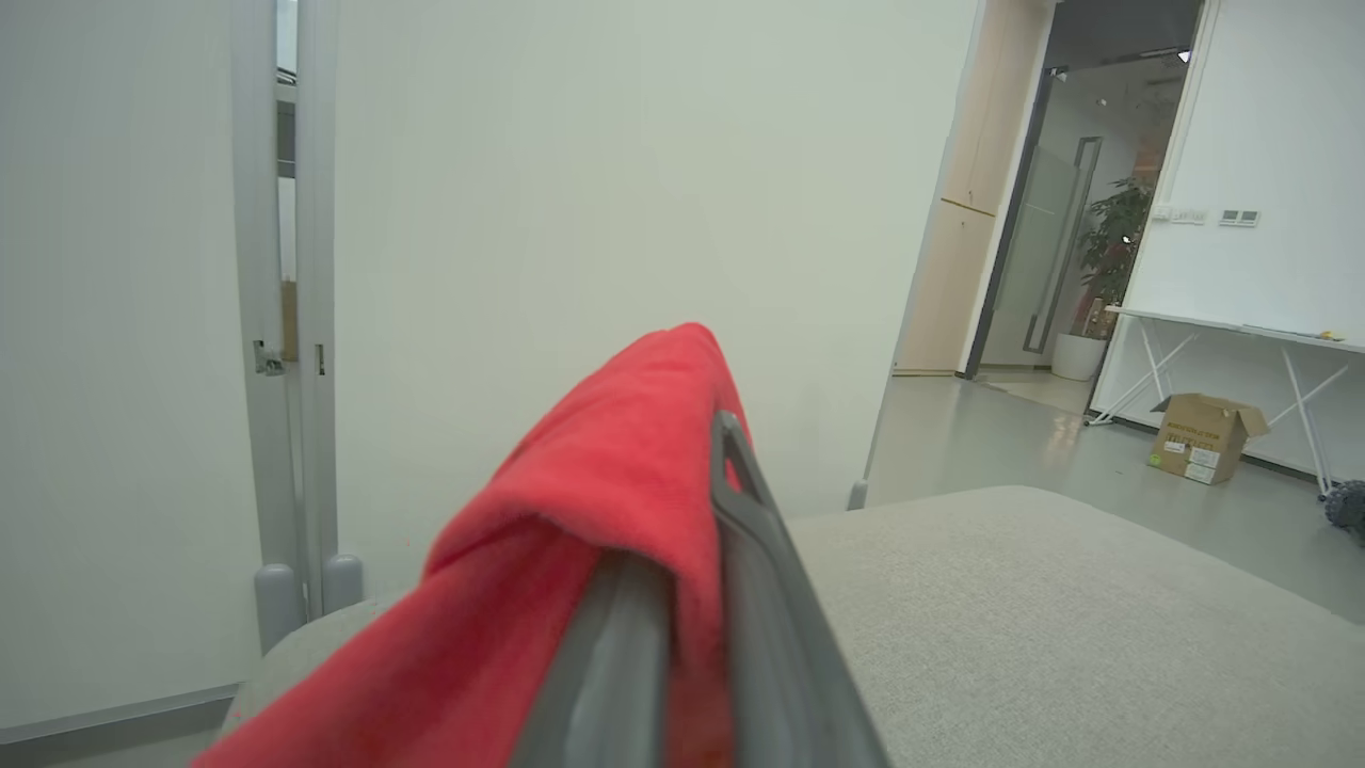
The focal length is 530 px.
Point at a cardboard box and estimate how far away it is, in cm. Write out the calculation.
Position in the image: (1210, 436)
Opposite edges: (1195, 481), (1223, 399)
Apparent span = √((1223 − 1195)² + (481 − 399)²) = 87 px
Physical span ≈ 35.4 cm
Depth = focal length × physical span ÷ apparent span = 530 × 35.4 ÷ 87 = 215.7 cm
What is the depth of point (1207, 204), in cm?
242.1
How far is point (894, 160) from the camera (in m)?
0.90
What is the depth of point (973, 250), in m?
3.50
